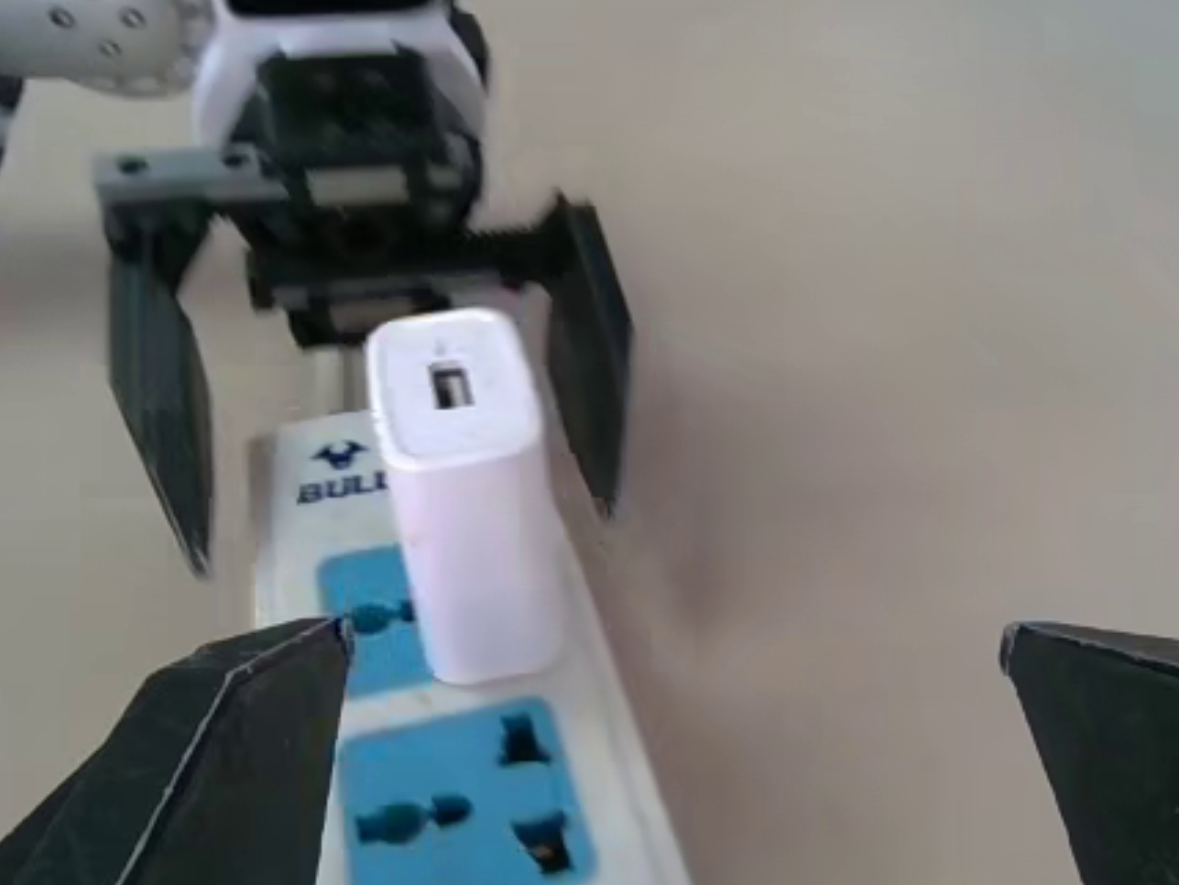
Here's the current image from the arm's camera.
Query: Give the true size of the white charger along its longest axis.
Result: 0.06 m
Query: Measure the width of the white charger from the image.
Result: 0.02 m
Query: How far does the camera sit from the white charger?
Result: 0.16 m
